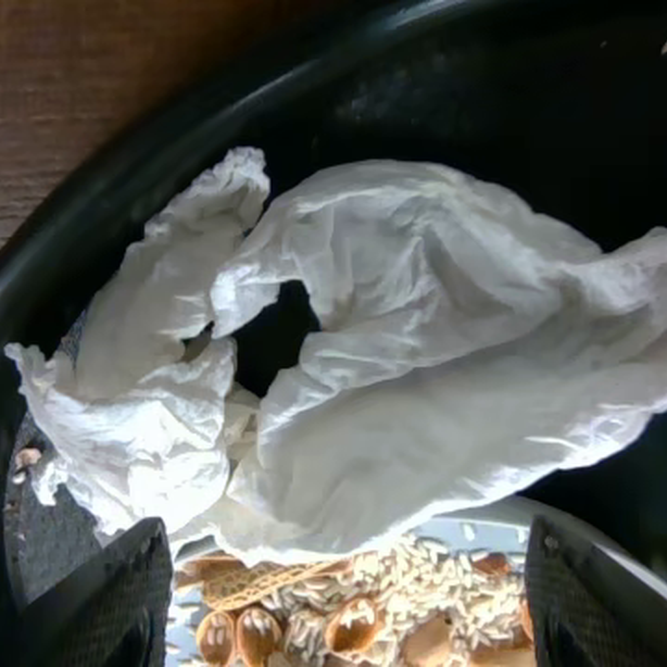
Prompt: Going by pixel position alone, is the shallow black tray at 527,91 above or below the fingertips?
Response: above

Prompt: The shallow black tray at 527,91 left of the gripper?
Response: nope

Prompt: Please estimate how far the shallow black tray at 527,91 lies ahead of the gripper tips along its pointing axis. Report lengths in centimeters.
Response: 4.1 centimeters

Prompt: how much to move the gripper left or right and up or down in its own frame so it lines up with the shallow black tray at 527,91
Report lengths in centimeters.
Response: 3.1 centimeters to the right; 6.4 centimeters up

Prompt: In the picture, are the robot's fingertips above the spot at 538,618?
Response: yep

